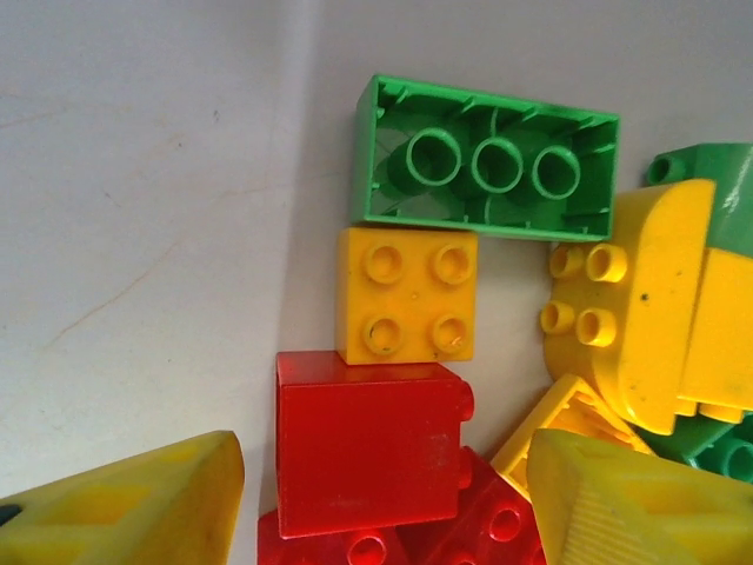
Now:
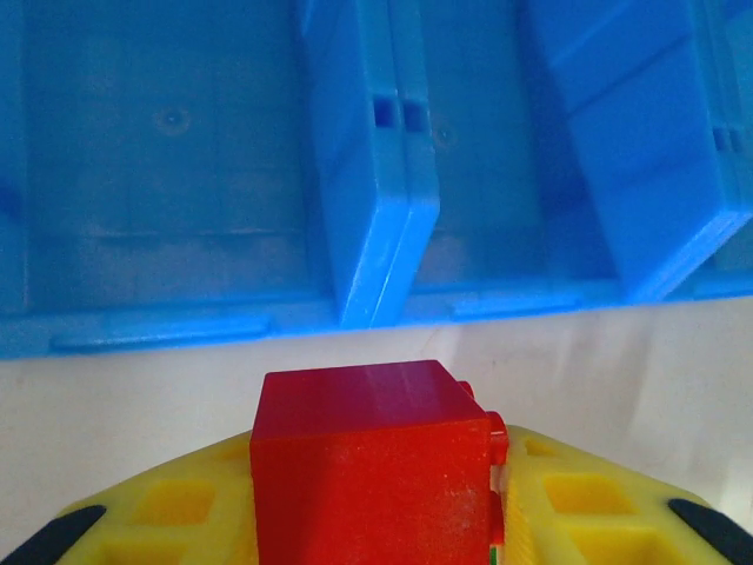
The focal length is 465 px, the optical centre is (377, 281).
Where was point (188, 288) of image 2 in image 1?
out of view
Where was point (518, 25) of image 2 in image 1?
out of view
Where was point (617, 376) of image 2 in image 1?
out of view
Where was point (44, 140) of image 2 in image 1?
out of view
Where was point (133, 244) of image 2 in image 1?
out of view
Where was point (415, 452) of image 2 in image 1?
moved
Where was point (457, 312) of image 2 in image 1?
out of view
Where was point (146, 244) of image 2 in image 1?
out of view
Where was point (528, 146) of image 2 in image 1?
out of view
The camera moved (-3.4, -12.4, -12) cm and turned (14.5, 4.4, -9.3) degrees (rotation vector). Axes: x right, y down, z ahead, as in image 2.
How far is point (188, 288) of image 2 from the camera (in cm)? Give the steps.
Match in image 1: out of view, so can't triangulate
Estimated depth: about 22.1 cm
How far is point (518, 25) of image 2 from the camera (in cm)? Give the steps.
Match in image 1: out of view, so can't triangulate
Estimated depth: about 30.7 cm
